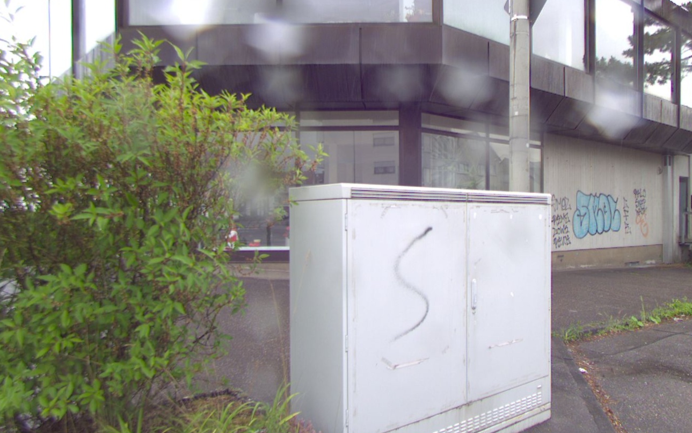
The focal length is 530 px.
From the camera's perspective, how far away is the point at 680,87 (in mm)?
14769

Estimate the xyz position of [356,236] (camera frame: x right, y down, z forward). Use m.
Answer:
(0.06, 0.10, 2.60)

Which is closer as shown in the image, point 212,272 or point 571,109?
point 212,272

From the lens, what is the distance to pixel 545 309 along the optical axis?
7.65 metres

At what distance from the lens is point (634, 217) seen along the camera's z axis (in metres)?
15.8

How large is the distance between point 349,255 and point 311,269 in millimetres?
301

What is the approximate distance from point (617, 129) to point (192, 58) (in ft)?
45.4

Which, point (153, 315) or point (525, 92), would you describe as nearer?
point (525, 92)

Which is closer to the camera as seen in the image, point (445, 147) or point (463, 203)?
point (463, 203)

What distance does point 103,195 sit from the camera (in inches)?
91.0

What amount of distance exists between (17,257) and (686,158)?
20467 millimetres

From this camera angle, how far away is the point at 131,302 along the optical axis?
7.45m

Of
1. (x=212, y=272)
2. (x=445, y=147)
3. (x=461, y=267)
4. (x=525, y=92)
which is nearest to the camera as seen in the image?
(x=212, y=272)

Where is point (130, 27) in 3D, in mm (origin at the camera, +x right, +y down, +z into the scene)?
(-798, -680, 2075)

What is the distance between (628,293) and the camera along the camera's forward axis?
9319 millimetres

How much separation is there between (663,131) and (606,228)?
3.06 m

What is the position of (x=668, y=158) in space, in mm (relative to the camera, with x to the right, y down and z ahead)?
(10884, -1886, 17136)

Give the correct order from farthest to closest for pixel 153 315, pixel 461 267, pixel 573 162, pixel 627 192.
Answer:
pixel 627 192 → pixel 573 162 → pixel 153 315 → pixel 461 267

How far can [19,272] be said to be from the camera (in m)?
2.15

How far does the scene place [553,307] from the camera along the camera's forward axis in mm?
7826

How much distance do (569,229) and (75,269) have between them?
44.7ft

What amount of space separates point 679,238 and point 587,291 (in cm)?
1054

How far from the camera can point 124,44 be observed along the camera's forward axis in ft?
6.82
